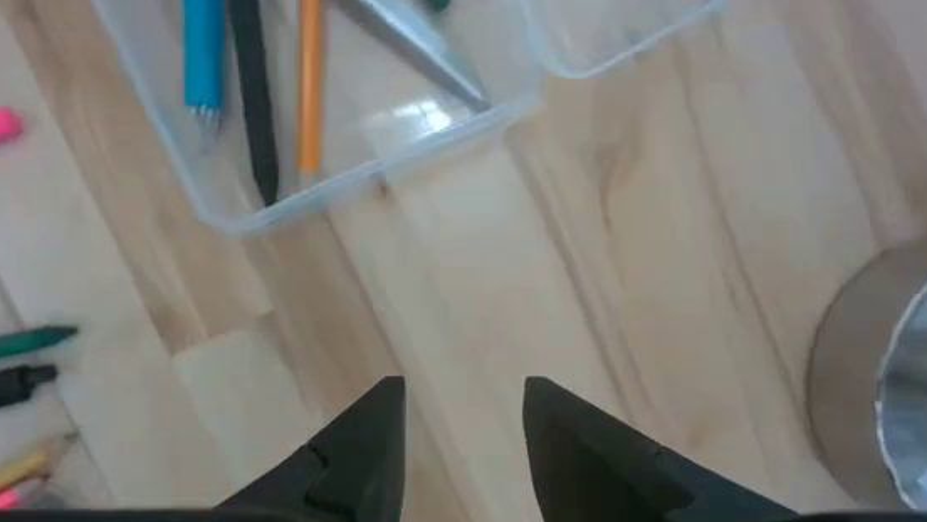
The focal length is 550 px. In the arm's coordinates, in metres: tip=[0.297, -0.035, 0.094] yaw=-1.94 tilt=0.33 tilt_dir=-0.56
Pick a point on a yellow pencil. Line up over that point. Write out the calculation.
Yellow pencil: at (34, 465)
Going straight down, the gripper lands at: (424, 342)
Error right in the image ≈ -0.149 m
Error up in the image ≈ -0.047 m
Image right, in the arm's axes = (cos(yaw), sin(yaw)) = (cos(-1.94), sin(-1.94)) = (-0.361, -0.933)
Image up, in the arm's axes = (-sin(yaw), cos(yaw)) = (0.933, -0.361)
Move = error right × image right + error up × image up = -0.149 × (-0.361, -0.933) + (-0.047) × (0.933, -0.361) = (0.010, 0.156) m
Target = tip + move = (0.297, -0.035) + (0.010, 0.156) = (0.307, 0.121) m
Distance to move = √(0.010² + 0.156²) = 0.156 m
Lined up to begin with (within 0.02 m)? 0.156 ≥ 0.02, so no
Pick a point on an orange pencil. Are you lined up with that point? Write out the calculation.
Orange pencil: at (309, 109)
Going straight down, the gripper lands at: (424, 342)
Error right in the image ≈ -0.045 m
Error up in the image ≈ 0.089 m
Image right, in the arm's axes = (cos(yaw), sin(yaw)) = (cos(-1.94), sin(-1.94)) = (-0.361, -0.933)
Image up, in the arm's axes = (-sin(yaw), cos(yaw)) = (0.933, -0.361)
Move = error right × image right + error up × image up = -0.045 × (-0.361, -0.933) + 0.089 × (0.933, -0.361) = (0.099, 0.010) m
Target = tip + move = (0.297, -0.035) + (0.099, 0.010) = (0.396, -0.025) m
Distance to move = √(0.099² + 0.010²) = 0.100 m
Lined up (within 0.02 m)? 0.100 ≥ 0.02, so no
